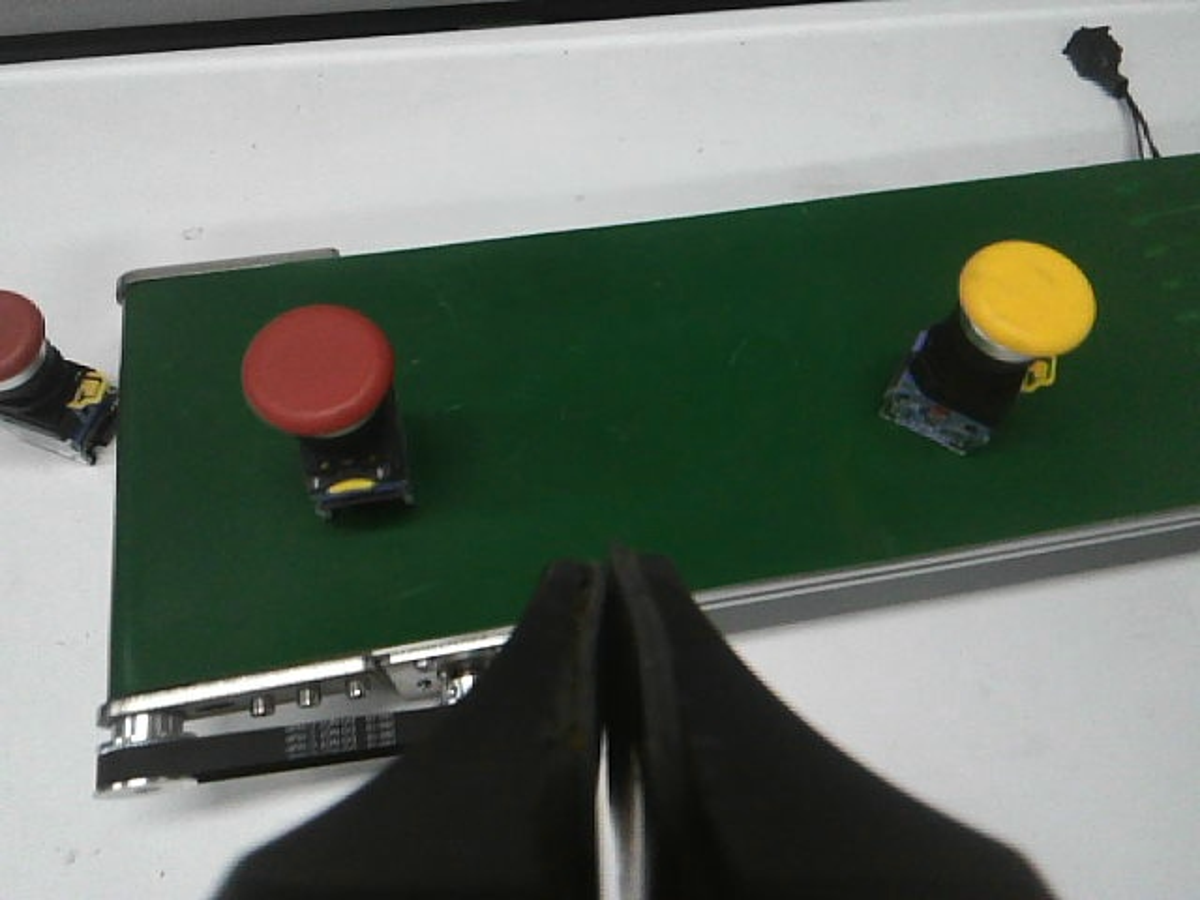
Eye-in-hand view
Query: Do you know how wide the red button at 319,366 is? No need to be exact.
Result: About 4 centimeters.
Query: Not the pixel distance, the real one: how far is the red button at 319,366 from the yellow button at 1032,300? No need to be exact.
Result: It comes to 20 centimeters.
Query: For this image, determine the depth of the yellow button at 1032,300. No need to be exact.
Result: Maybe 26 centimeters.
